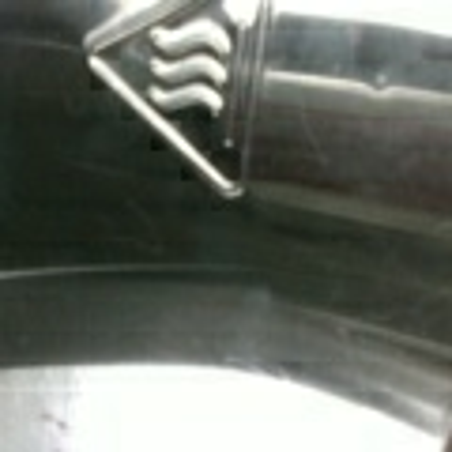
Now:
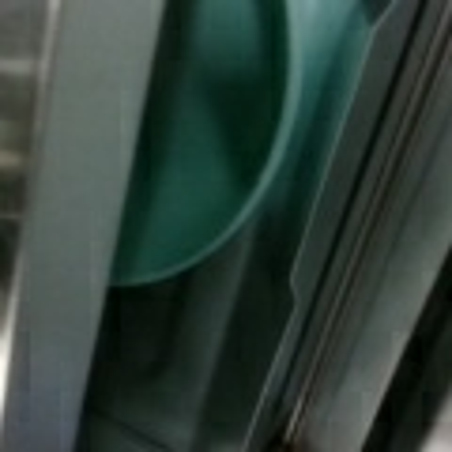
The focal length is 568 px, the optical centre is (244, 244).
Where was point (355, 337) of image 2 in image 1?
out of view
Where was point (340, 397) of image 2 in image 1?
out of view
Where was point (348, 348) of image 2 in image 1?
out of view
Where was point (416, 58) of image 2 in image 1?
out of view
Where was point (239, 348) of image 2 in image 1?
hidden
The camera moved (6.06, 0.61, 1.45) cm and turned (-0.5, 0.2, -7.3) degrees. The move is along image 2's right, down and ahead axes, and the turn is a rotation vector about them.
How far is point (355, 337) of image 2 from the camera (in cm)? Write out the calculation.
Same point in image 1: out of view, so can't triangulate
Depth by eye: about 27.3 cm
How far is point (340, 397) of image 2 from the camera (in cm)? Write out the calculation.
Same point in image 1: out of view, so can't triangulate
Depth by eye: about 28.8 cm
